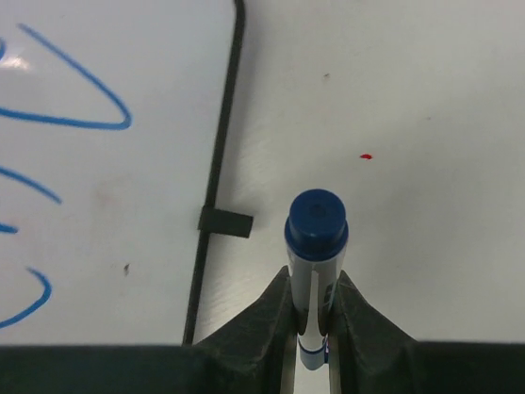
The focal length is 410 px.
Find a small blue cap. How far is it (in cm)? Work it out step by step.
Pixel: (316, 225)
Edges: (316, 189), (316, 260)
Apparent size = 260 - 189 = 71 px
Physical size ≈ 1.5 cm
Distance = focal length · physical size / apparent size = 410 · 1.5 / 71 = 8.7 cm
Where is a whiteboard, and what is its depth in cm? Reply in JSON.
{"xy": [77, 87], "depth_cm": 16.8}
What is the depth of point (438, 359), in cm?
3.3
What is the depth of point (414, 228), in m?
0.262
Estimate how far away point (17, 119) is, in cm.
15.9
